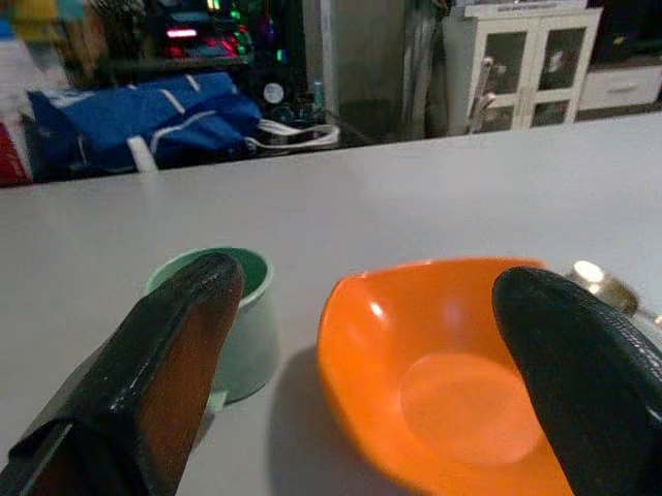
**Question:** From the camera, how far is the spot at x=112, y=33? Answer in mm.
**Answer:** about 1138 mm

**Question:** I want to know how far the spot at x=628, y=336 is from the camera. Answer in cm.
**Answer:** about 6.8 cm

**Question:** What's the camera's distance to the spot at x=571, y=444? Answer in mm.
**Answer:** about 73 mm

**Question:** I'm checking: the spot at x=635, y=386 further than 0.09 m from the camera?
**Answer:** no

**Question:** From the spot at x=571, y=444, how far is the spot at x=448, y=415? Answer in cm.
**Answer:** about 19.9 cm

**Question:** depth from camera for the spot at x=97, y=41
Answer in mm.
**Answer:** about 1057 mm

